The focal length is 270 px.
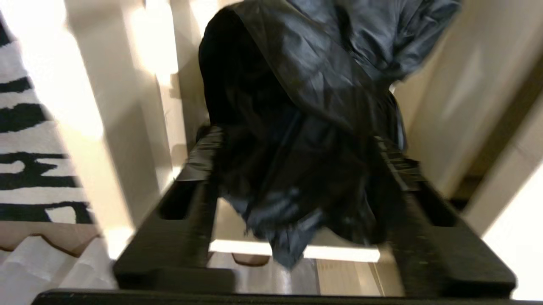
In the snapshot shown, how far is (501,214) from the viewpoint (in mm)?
123

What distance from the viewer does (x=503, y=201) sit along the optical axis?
0.122 metres

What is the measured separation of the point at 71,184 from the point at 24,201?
147 millimetres

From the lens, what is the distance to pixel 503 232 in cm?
12.9

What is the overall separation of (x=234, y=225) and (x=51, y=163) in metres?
0.592

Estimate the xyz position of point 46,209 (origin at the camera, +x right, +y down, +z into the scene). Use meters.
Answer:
(-0.590, 0.146, 0.696)

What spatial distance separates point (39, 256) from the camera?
0.739 meters

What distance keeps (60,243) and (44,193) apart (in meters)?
0.208

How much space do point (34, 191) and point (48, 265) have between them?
0.777 feet

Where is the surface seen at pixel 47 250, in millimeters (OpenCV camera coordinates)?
(-637, 272, 757)

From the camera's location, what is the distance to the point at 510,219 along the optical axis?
0.124 meters

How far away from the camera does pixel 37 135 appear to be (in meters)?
0.569

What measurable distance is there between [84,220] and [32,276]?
0.204 meters

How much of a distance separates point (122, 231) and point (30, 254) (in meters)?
0.849

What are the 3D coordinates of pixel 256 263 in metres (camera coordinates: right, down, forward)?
(-0.044, 0.291, 0.718)

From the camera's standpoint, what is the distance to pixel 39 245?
750 mm

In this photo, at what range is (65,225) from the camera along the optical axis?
73.3 centimetres

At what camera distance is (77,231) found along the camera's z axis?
74.7 centimetres
